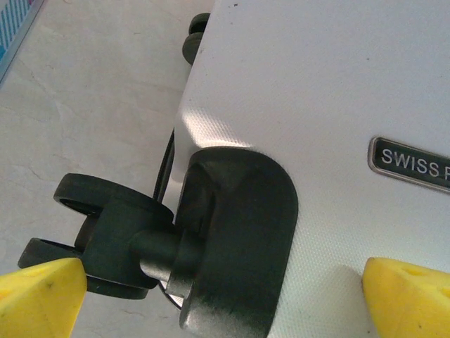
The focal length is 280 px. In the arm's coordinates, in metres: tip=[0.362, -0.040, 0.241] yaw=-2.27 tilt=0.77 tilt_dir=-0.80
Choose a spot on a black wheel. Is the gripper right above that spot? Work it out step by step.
Black wheel: at (105, 239)
Where the gripper would land: (223, 274)
Error right in the picture: about -0.042 m
Error up in the picture: about 0.011 m
Picture right, in the arm's axes = (cos(yaw), sin(yaw)) = (cos(-2.27), sin(-2.27)) = (-0.644, -0.765)
Picture up, in the arm's axes = (-sin(yaw), cos(yaw)) = (0.765, -0.644)
Move = error right * picture right + error up * picture up = -0.042 * (-0.644, -0.765) + 0.011 * (0.765, -0.644) = (0.035, 0.025) m
New position = tip + move = (0.362, -0.040) + (0.035, 0.025) = (0.397, -0.015) m
Length of the move = sqrt(0.035^2 + 0.025^2) = 0.043 m
Lined up (within 0.02 m)? 0.043 >= 0.02, so no
